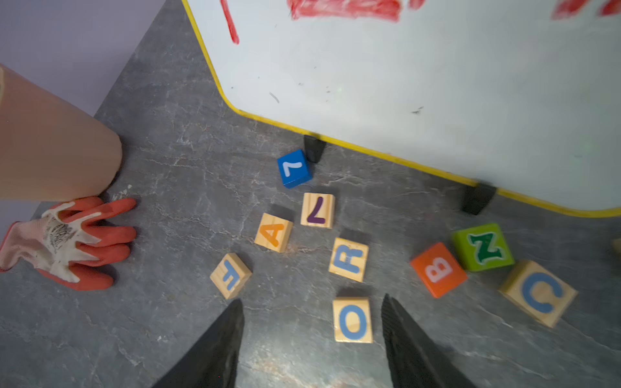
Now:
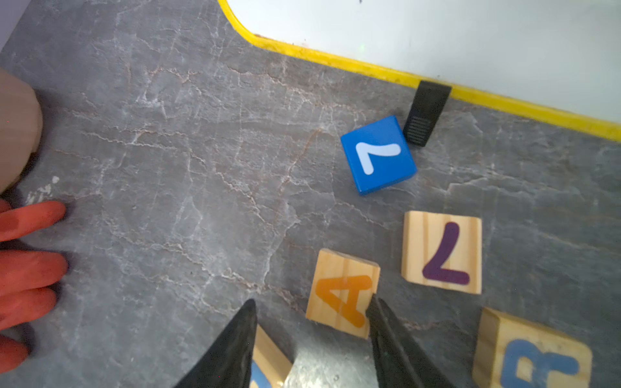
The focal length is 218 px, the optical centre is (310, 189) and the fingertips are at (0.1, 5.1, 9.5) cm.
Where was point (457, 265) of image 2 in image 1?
[320, 215]
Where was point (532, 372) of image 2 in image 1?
[345, 258]
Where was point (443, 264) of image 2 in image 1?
[315, 215]
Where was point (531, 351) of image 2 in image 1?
[346, 249]
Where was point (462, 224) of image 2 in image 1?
[324, 197]
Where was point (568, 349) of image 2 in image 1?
[359, 246]
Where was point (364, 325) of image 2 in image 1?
[278, 245]
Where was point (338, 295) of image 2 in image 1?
[269, 232]
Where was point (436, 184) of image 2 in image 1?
[323, 181]
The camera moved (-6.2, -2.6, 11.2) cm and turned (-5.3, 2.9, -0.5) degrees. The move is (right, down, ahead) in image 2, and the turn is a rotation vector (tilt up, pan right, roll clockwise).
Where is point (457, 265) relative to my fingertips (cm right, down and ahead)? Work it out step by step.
Same point in image 1: (320, 215)
Lens distortion: small
Without the rotation = (320, 215) rotated by (5.3, -2.9, 0.5) degrees = (309, 195)
Shift in x = 309 - 457 = -148 px
Pixels from centre = 309 - 310 = -1 px
Depth = (focal length · move right - pixels from centre · move ahead) / shift = (218 · (-6.2) - (-1) · 11.2) / (-148) = (-1351.6 - (-11.2)) / (-148) = -1340.4 / (-148) = 9.1 cm
Right of the camera ≈ 6.1 cm
Down from the camera ≈ 2.9 cm
Offset = (right, down, depth) - fingertips = (6.1, 2.9, 9.1) - (0.1, 5.1, 9.5) = (6.0, -2.2, -0.4) cm
Would the fingertips close on that exact spot? no
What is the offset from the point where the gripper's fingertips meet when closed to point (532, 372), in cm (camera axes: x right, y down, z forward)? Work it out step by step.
Same point in image 1: (345, 258)
Lens distortion: small
Without the rotation = (345, 258) rotated by (5.3, -2.9, 0.5) degrees = (333, 236)
Shift in x = 333 - 532 = -199 px
Pixels from centre = 333 - 310 = 23 px
Depth = (focal length · move right - pixels from centre · move ahead) / shift = (218 · (-6.2) - 23 · 11.2) / (-199) = (-1351.6 - 257.6) / (-199) = -1609.2 / (-199) = 8.1 cm
Right of the camera ≈ 8.2 cm
Down from the camera ≈ 6.4 cm
Offset = (right, down, depth) - fingertips = (8.2, 6.4, 8.1) - (0.1, 5.1, 9.5) = (8.1, 1.3, -1.4) cm
Would the fingertips close on that exact spot? no
